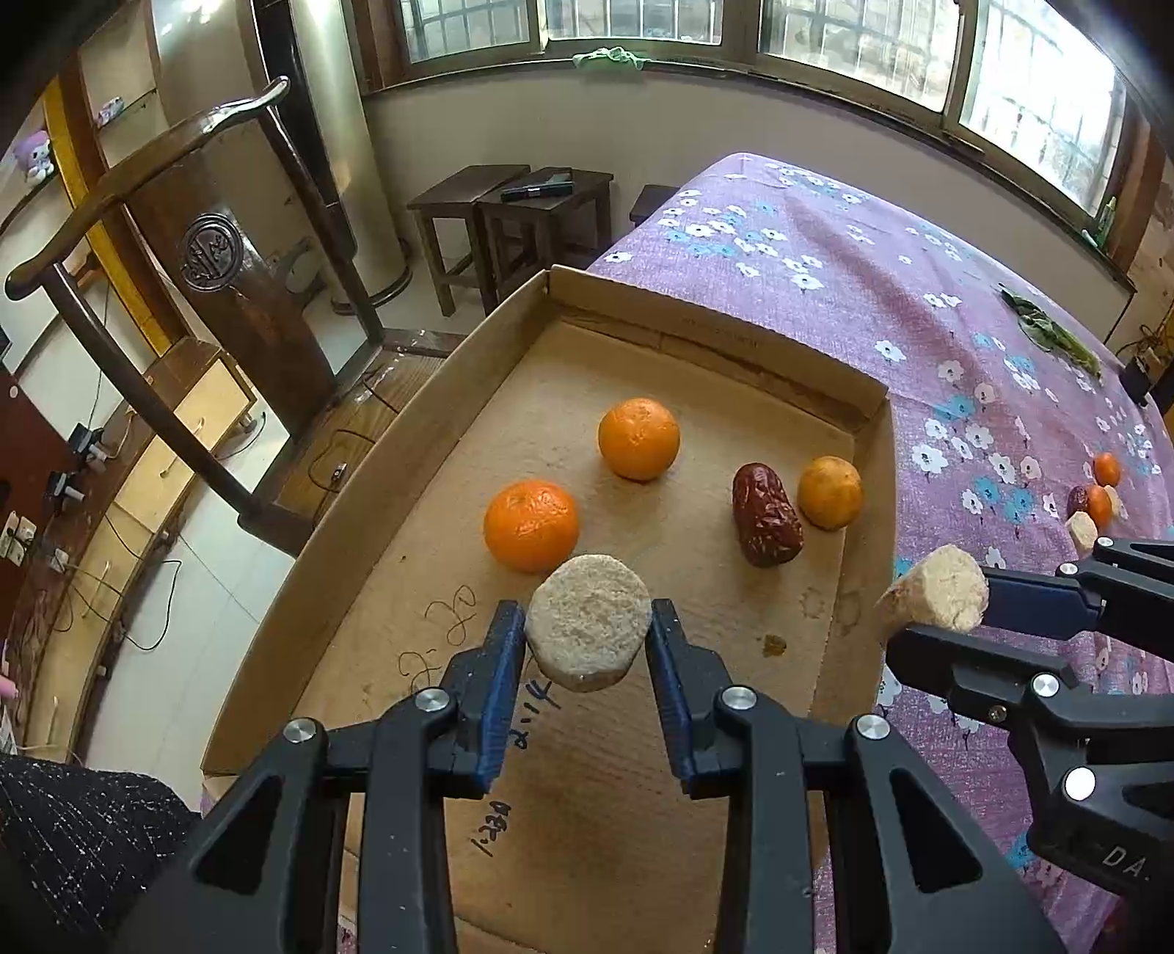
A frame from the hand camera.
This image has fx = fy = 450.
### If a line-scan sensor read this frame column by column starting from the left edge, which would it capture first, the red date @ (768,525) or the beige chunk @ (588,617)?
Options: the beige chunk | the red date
the beige chunk

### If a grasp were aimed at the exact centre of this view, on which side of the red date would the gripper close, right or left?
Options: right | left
left

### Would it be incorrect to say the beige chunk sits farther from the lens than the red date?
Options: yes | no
yes

